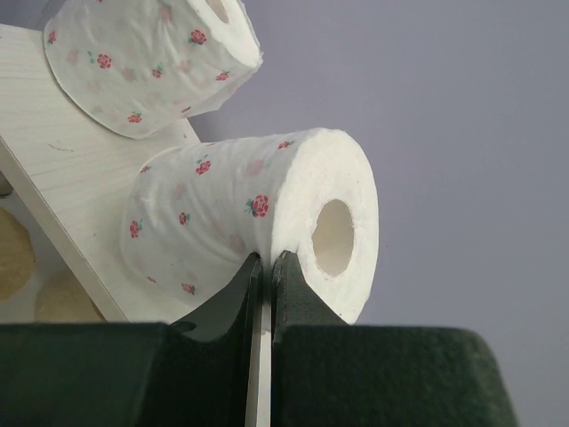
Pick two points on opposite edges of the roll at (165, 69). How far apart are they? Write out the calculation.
True size: about 14.5 cm
Opposite edges: (52, 69), (256, 69)
Apparent size = 256 - 52 = 204 px
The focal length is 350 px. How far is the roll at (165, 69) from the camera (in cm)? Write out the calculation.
Depth = focal length * true size / apparent size = 350 * 14.5 / 204 = 24.9 cm
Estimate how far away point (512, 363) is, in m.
0.38
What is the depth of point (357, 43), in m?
0.32
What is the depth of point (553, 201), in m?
0.31
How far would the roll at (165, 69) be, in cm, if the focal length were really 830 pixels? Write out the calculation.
Depth = focal length * true size / apparent size = 830 * 14.5 / 204 = 59.0 cm
